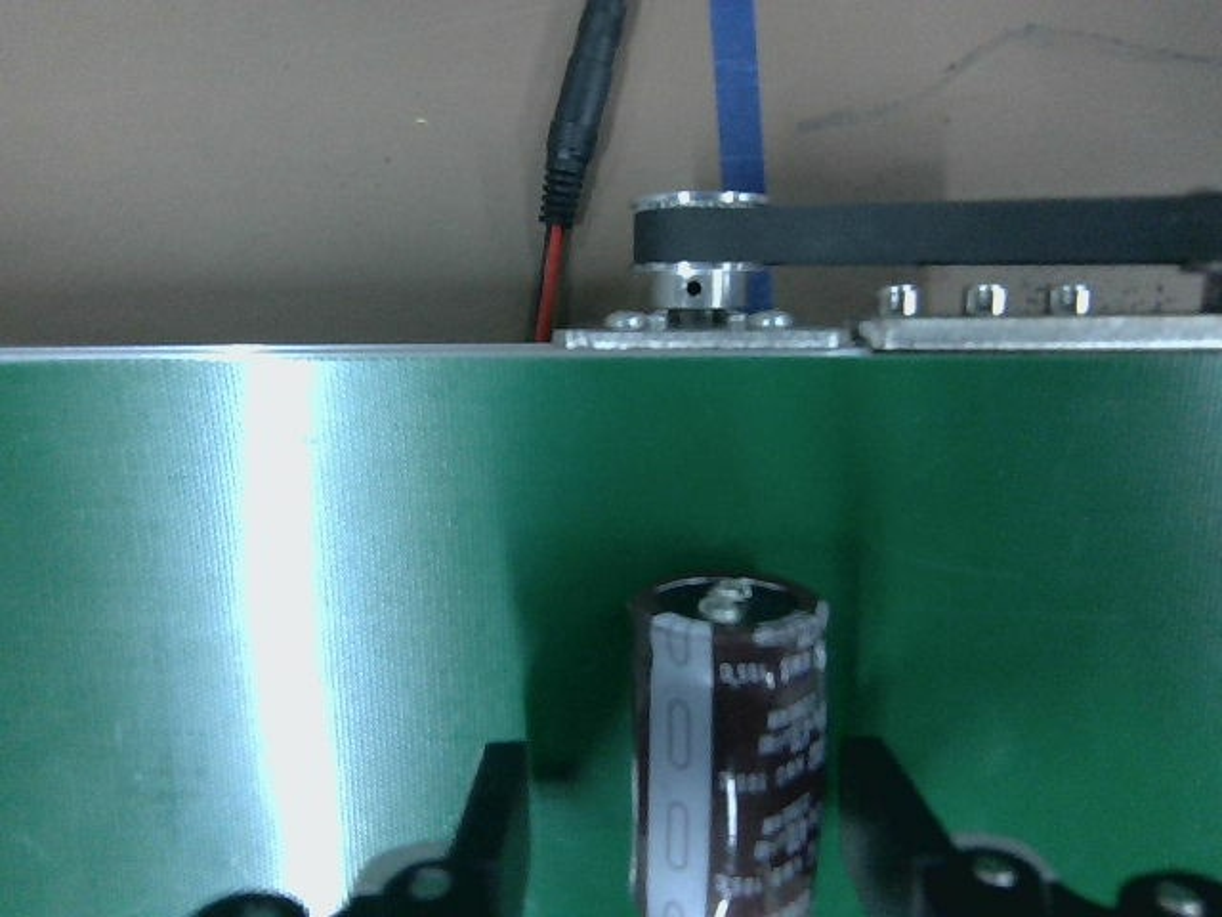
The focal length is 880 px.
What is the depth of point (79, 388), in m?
0.152
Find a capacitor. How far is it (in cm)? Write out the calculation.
Pixel: (732, 648)
Edges: (636, 746), (823, 746)
Size in the image = 823 − 636 = 187 px
True size ≈ 3.0 cm
Depth = focal length × true size / size in the image = 880 × 3.0 / 187 = 14.1 cm
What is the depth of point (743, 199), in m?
0.164
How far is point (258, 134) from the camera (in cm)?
20.9
